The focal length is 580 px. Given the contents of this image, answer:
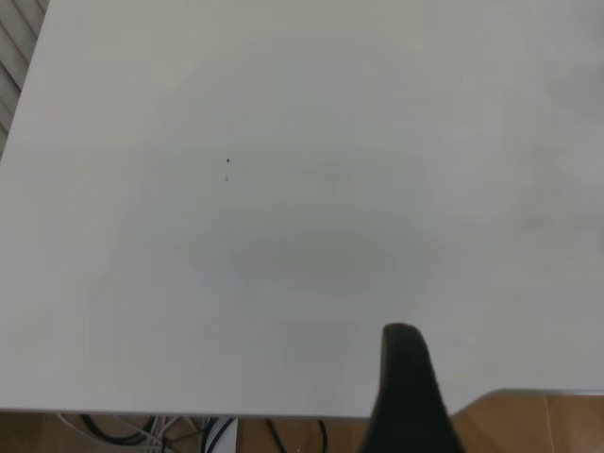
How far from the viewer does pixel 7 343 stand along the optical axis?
0.484 metres

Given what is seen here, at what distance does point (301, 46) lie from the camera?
61.6cm

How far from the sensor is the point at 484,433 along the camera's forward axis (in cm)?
129.2

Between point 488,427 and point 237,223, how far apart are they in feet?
3.291

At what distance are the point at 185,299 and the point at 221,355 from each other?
2.33 inches

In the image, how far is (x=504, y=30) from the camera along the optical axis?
617 millimetres

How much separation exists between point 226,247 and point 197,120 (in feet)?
0.475

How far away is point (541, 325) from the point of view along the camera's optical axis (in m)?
0.478

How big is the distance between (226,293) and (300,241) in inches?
3.15

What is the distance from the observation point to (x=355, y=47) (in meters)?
0.613

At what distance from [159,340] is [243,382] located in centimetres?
7.9

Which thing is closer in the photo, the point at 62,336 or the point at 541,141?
the point at 62,336

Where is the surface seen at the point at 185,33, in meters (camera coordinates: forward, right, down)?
(0.628, -0.132, -0.216)

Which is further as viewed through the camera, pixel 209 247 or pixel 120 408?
pixel 209 247

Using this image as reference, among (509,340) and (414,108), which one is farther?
(414,108)

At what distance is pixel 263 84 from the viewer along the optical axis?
0.595 metres

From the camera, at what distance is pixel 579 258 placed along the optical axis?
19.79 inches

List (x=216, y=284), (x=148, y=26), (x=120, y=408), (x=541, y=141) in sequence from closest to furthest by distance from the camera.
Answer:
(x=120, y=408) → (x=216, y=284) → (x=541, y=141) → (x=148, y=26)

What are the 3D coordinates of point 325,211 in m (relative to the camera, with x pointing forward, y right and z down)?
(0.529, 0.015, -0.020)

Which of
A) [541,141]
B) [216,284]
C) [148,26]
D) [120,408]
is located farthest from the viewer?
[148,26]

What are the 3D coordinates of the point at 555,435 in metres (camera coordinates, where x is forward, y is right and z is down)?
(1.284, 0.543, 0.445)

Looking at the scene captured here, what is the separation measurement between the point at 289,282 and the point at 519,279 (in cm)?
19.6

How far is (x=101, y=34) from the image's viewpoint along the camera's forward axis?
630 millimetres
